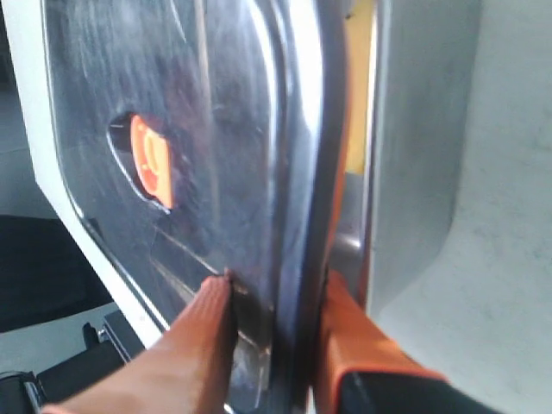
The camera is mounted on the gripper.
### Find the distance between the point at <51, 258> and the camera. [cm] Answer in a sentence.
Measured from the camera, the point at <51, 258> is 152.0 cm away.

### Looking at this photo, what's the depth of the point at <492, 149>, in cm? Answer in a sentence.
The point at <492, 149> lies at roughly 12.7 cm from the camera.

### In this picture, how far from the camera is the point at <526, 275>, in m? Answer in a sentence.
Along the camera's viewing axis, the point at <526, 275> is 0.129 m out.

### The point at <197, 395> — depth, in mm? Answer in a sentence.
Seen from the camera, the point at <197, 395> lies at a depth of 65 mm.

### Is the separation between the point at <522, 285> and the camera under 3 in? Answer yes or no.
no

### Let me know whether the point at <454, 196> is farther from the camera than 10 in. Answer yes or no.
no

